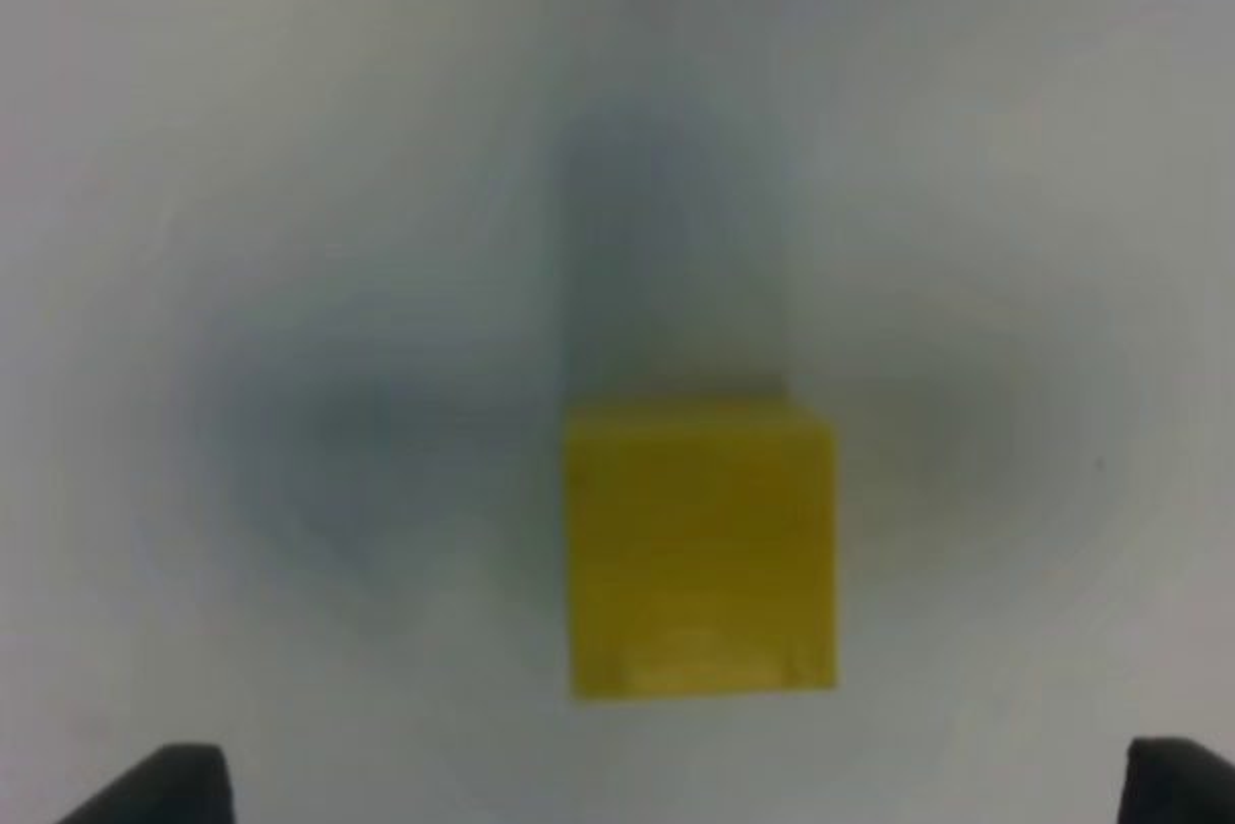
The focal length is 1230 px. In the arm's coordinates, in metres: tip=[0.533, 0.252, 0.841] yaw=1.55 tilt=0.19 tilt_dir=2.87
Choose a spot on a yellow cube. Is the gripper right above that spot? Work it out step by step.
Yellow cube: pixel (698, 503)
Spot straight below the gripper: (664, 605)
Offset right in the image ≈ 0.005 m
Offset up in the image ≈ 0.015 m
Image right, in the arm's axes = (cos(yaw), sin(yaw)) = (cos(1.55), sin(1.55)) = (0.021, 1.000)
Image up, in the arm's axes = (-sin(yaw), cos(yaw)) = (-1.000, 0.021)
Move = offset right * image right + offset up * image up = 0.005 * (0.021, 1.000) + 0.015 * (-1.000, 0.021) = (-0.015, 0.005) m
Target = tip + move = (0.533, 0.252) + (-0.015, 0.005) = (0.518, 0.257) m
Distance to move = sqrt((-0.015)^2 + 0.005^2) = 0.016 m
Lined up (within 0.02 m)? 0.016 < 0.02, so yes
